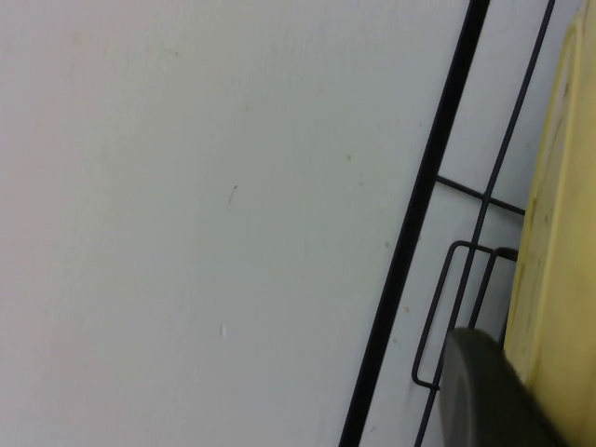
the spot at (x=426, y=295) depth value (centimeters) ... 38.9
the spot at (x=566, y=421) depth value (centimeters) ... 9.9
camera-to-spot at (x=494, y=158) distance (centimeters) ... 39.4
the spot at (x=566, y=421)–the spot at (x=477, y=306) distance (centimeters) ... 32.0
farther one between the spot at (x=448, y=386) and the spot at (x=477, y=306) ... spot at (x=477, y=306)
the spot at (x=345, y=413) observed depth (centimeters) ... 36.7
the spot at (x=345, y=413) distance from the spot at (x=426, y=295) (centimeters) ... 9.6
